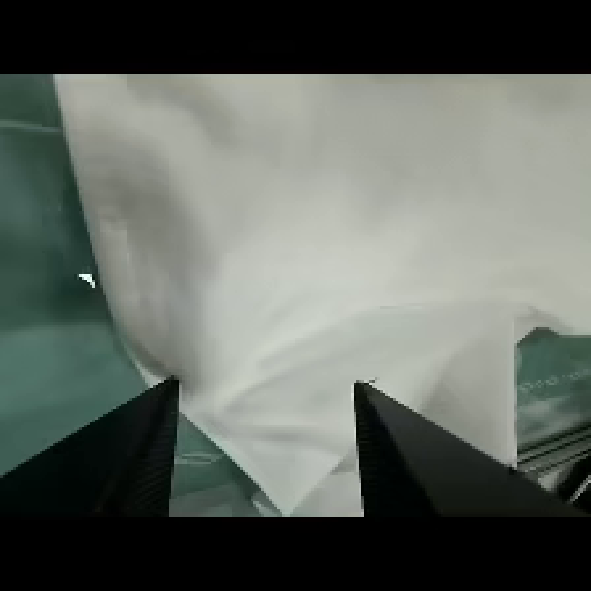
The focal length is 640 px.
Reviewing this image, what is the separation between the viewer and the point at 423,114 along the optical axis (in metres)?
0.206

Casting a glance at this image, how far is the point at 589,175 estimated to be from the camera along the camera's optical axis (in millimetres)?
291

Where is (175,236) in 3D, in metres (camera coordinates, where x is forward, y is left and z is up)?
(0.173, 0.027, 0.019)

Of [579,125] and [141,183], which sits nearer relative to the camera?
[141,183]

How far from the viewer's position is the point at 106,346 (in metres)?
0.179

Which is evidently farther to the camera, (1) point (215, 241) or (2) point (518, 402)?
(2) point (518, 402)

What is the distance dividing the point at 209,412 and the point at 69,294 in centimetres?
7.3

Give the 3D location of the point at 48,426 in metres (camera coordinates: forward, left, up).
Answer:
(0.183, 0.065, -0.035)

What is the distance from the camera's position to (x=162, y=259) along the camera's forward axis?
0.175m

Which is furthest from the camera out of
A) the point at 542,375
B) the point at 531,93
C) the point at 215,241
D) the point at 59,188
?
the point at 542,375

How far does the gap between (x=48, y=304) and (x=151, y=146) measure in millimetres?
48

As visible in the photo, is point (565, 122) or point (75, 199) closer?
point (75, 199)

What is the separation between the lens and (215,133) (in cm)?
16.2

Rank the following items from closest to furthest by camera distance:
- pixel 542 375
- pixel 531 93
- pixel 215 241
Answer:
pixel 215 241 → pixel 531 93 → pixel 542 375

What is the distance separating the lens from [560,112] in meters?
0.252

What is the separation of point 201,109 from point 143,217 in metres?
0.031

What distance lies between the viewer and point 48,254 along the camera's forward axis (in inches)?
6.03

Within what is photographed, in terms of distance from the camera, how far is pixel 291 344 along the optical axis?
0.734ft

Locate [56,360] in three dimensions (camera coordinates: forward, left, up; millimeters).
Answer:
(172, 59, -15)

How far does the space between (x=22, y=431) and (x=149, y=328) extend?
4.5 centimetres

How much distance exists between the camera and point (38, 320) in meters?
0.162

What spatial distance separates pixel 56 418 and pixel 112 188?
0.235 feet
